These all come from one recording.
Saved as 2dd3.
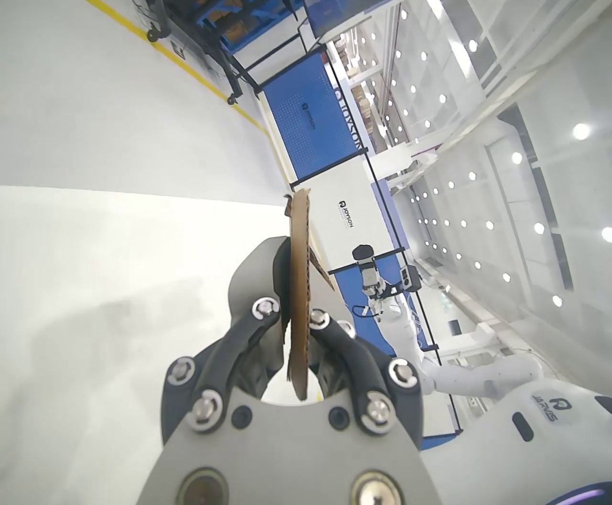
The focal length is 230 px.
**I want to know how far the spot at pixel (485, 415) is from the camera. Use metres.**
0.48 m

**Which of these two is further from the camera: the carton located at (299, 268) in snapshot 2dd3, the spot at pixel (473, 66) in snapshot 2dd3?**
the spot at pixel (473, 66) in snapshot 2dd3

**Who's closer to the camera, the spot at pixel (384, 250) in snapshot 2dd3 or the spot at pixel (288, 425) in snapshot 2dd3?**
the spot at pixel (288, 425) in snapshot 2dd3

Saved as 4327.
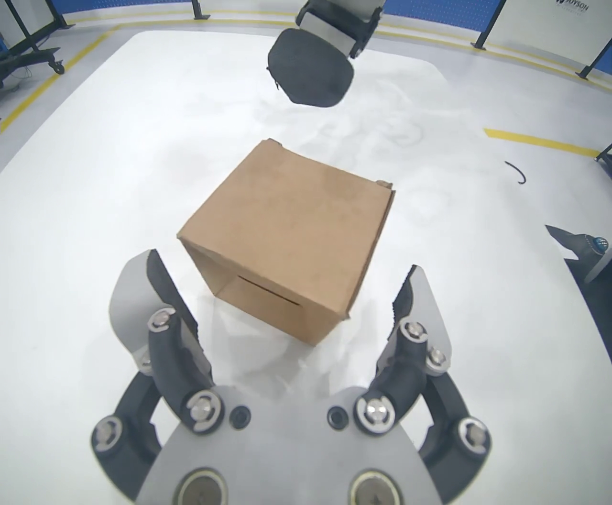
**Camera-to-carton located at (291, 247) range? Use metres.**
0.10 m

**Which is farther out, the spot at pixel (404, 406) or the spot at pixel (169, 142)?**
the spot at pixel (169, 142)

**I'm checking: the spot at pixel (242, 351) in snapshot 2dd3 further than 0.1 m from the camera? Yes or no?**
no

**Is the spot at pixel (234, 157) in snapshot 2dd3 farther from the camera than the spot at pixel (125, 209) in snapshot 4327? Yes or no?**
yes

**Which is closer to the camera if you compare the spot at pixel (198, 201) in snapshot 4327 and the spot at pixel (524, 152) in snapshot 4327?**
the spot at pixel (198, 201) in snapshot 4327

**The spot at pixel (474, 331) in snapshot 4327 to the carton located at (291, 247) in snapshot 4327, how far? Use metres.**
0.17 m

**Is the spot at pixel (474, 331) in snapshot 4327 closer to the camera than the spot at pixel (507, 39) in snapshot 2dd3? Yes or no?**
yes

